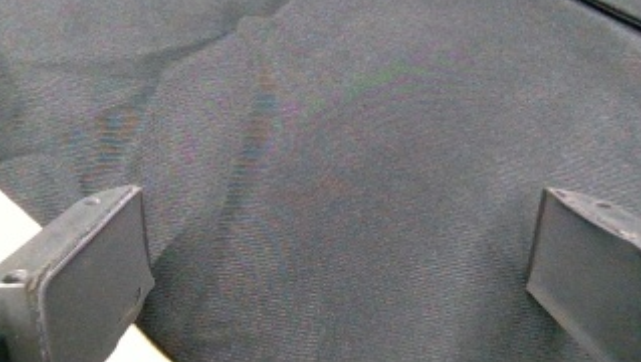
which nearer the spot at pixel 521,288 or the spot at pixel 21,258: spot at pixel 21,258
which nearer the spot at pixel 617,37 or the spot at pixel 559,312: spot at pixel 559,312
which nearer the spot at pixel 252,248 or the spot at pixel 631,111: spot at pixel 252,248
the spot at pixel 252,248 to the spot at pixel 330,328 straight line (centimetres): 2.5
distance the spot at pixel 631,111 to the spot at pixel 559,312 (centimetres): 7.2
